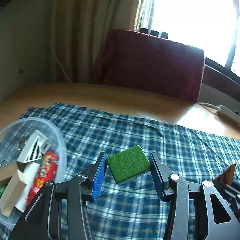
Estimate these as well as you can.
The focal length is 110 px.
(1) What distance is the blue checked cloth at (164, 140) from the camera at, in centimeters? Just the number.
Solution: 27.3
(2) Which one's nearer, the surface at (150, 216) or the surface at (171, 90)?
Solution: surface at (150, 216)
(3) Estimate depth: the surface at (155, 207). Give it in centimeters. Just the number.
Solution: 14.7
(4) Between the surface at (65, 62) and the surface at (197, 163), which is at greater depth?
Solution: surface at (65, 62)
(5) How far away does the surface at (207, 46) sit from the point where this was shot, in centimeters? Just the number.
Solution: 51.0
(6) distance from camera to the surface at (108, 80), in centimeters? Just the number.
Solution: 51.0
